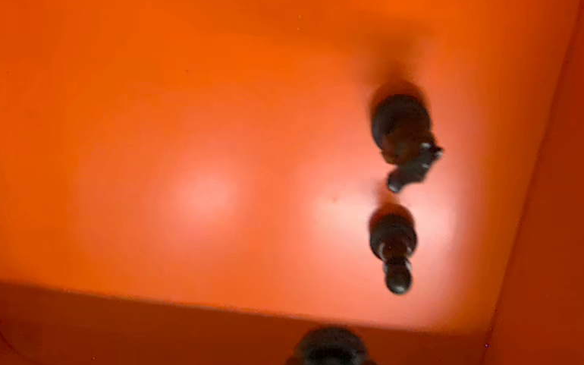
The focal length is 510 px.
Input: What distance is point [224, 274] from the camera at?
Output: I'd say 18.9 centimetres.
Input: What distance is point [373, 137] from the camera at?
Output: I'd say 15.2 centimetres.
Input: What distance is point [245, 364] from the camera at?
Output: I'd say 20.9 centimetres.
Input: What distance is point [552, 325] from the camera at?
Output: I'd say 14.0 centimetres.
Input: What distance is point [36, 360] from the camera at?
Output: I'd say 21.9 centimetres.
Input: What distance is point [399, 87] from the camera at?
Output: I'd say 14.8 centimetres.
